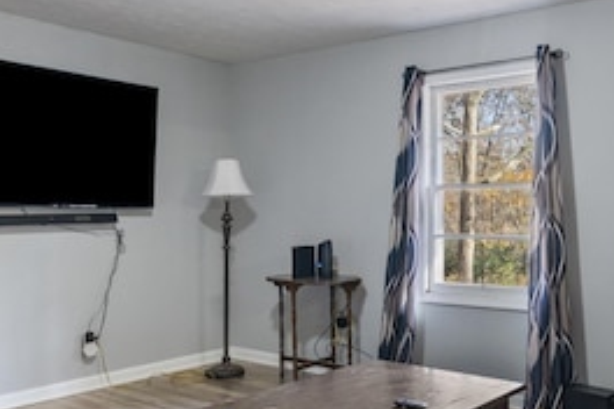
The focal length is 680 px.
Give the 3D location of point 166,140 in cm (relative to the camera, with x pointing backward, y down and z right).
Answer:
(-524, -47, -101)

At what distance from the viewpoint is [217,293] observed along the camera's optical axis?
5555mm

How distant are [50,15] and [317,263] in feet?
7.51

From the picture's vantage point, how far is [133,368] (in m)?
5.03

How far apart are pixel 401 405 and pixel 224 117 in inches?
142

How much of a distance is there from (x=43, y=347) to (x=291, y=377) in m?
1.62

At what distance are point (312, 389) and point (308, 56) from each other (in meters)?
2.97

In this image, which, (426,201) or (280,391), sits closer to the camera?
(280,391)

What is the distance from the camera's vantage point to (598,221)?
3.63 metres

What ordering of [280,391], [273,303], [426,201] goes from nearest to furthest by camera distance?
[280,391], [426,201], [273,303]

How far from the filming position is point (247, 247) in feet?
18.1

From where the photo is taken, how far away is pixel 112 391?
185 inches

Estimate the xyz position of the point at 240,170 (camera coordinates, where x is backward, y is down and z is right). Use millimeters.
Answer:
(-5439, -263, -486)

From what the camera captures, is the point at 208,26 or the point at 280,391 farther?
the point at 208,26

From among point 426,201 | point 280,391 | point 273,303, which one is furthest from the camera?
point 273,303

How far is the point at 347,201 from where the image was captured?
4850 millimetres

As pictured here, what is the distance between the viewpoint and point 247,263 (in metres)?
5.51

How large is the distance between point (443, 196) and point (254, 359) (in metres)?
2.06

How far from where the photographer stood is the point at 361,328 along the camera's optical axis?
187 inches

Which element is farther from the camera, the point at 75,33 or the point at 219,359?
the point at 219,359

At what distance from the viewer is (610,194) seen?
11.8ft

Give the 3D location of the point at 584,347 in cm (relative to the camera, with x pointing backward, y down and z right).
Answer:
(-368, 81, 158)

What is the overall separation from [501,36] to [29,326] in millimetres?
3429
